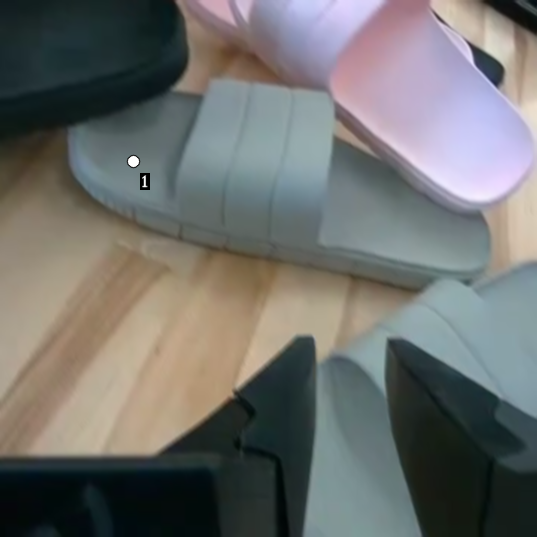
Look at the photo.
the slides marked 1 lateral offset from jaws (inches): 4.1 left
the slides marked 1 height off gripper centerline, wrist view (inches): 0.9 up
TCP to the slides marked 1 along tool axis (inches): 6.5
